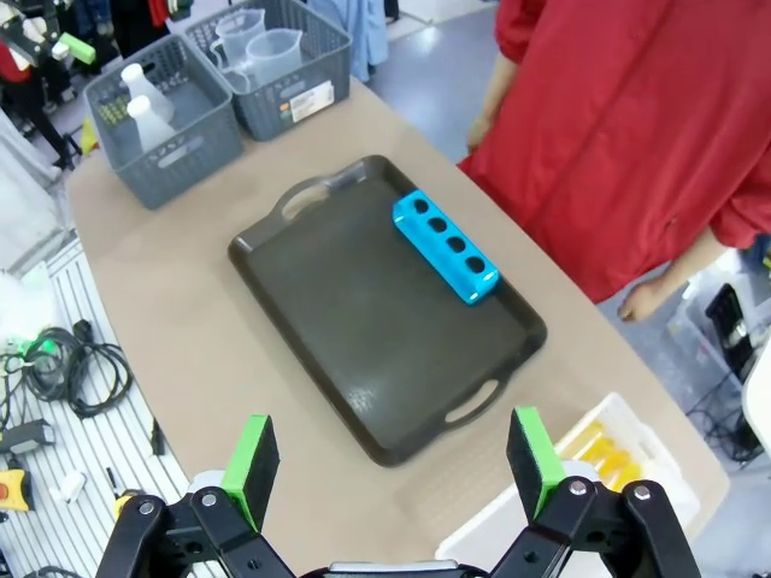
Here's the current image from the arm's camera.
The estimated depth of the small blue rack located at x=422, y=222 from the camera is 58.0cm.
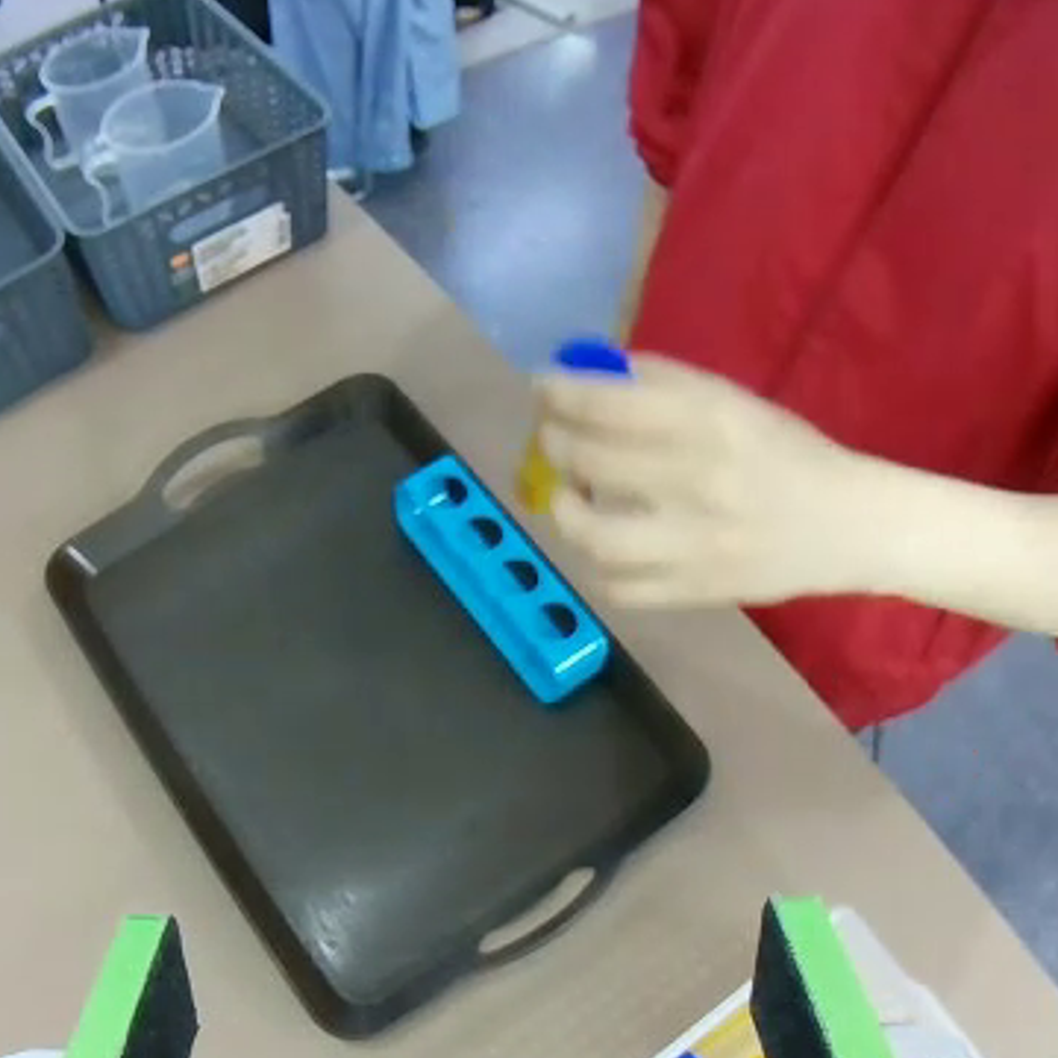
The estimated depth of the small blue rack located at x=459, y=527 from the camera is 67.1cm.
